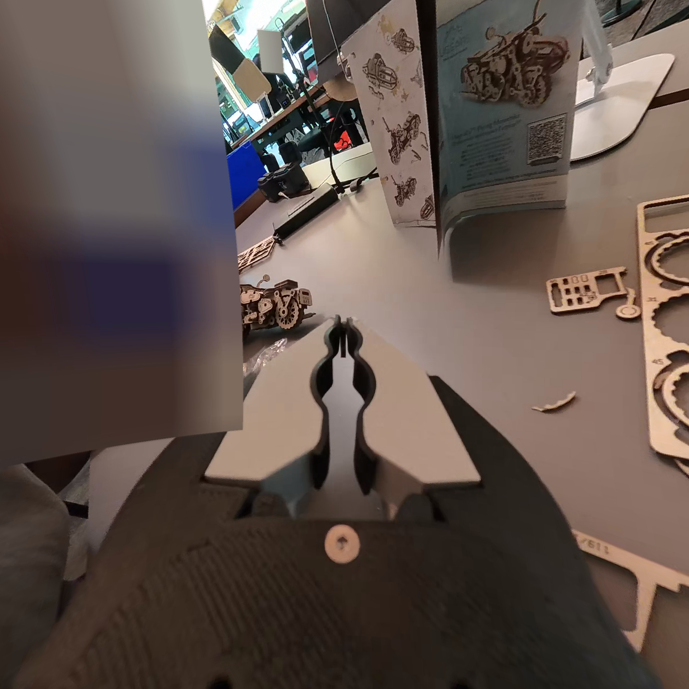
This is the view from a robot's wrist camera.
the small fret at 585,295 vs the instruction booklet at 503,112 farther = instruction booklet
measured depth of the surface at 308,68 (inches) = 102.7
viewer distance to the surface at 407,332 (inches) = 9.0
